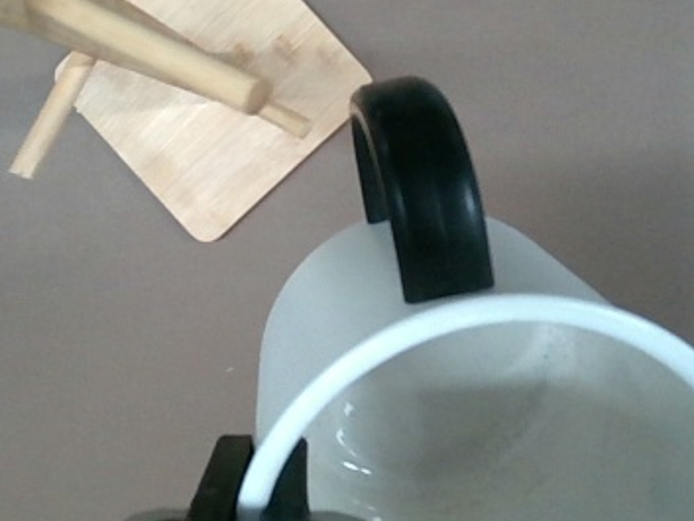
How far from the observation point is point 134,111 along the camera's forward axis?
502 mm

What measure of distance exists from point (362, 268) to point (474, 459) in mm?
81

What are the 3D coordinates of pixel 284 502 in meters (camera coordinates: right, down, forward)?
(-0.011, 0.042, 0.135)

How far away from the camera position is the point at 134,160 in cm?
50.6

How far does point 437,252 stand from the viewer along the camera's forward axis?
0.400 feet

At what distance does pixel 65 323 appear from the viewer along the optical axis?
53.4 centimetres

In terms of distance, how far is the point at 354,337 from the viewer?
0.124m

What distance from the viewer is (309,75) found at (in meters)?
0.496

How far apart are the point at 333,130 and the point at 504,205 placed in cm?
12.5

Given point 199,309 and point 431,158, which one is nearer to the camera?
point 431,158

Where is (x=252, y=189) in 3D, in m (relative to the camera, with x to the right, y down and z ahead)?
(-0.064, -0.048, 0.507)

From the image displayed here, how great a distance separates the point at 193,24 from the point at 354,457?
368mm

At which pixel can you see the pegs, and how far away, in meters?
(152, 38), 0.193 meters

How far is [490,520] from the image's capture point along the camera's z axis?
0.198m

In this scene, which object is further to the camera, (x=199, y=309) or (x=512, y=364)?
(x=199, y=309)

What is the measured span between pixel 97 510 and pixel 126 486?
1.15 inches

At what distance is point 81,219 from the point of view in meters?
0.524

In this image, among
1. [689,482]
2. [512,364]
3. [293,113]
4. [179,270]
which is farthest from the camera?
[179,270]
